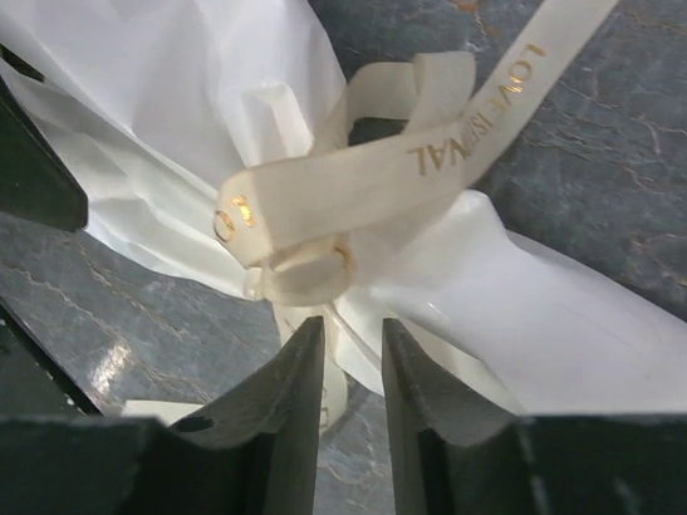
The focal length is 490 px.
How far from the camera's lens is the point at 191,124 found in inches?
6.67

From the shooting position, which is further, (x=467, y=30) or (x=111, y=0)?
(x=467, y=30)

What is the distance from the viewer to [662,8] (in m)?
0.191

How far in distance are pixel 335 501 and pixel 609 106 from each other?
219 mm

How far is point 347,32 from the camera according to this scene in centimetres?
24.0

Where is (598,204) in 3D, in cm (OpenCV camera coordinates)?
(10.5, -2.2, 19.9)

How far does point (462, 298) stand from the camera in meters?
0.151

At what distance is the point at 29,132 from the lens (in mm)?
151

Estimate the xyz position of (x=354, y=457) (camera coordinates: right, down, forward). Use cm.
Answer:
(0.6, 9.7, 23.6)

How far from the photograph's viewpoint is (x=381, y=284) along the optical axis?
0.513 feet

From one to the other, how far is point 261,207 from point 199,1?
0.084m

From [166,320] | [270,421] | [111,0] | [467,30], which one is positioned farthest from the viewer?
[166,320]

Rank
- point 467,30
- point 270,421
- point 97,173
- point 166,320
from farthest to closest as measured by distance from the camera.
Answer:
1. point 166,320
2. point 467,30
3. point 97,173
4. point 270,421

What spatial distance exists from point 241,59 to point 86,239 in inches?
7.42

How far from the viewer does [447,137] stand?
0.162 metres

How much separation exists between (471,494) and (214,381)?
234mm

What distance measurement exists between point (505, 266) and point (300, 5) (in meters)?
0.112

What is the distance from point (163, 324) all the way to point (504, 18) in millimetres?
233

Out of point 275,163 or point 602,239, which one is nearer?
point 275,163

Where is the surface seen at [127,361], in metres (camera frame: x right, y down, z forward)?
(-0.126, 0.060, 0.288)

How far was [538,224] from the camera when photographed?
207 mm

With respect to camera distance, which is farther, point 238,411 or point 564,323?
point 564,323

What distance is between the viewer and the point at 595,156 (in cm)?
19.9
